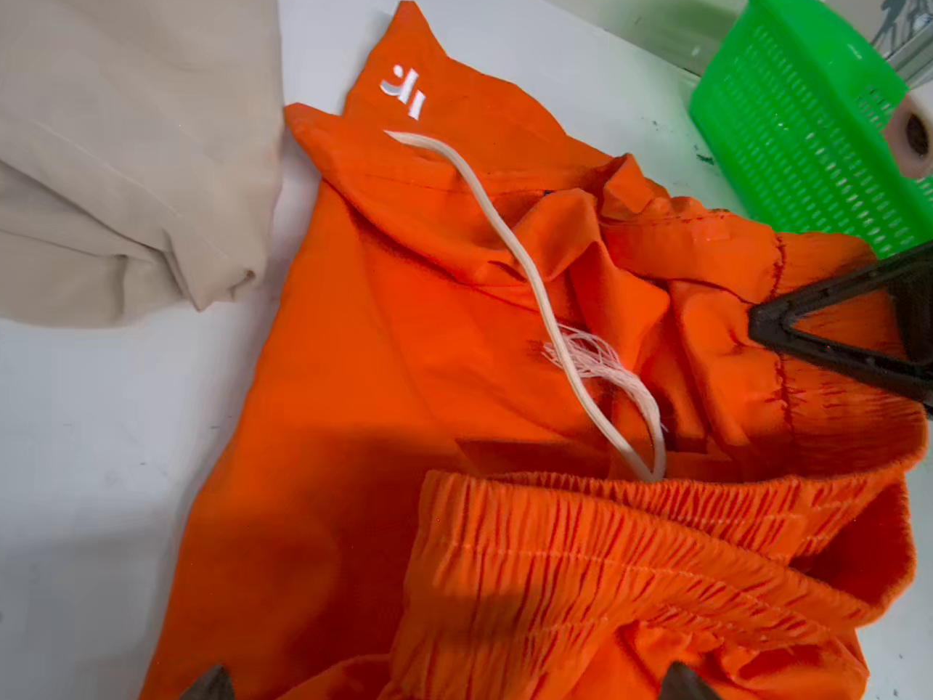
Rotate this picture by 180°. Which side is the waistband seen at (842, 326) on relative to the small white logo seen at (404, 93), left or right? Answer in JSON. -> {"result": "left"}
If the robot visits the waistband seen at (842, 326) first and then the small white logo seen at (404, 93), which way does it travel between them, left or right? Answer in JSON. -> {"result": "left"}
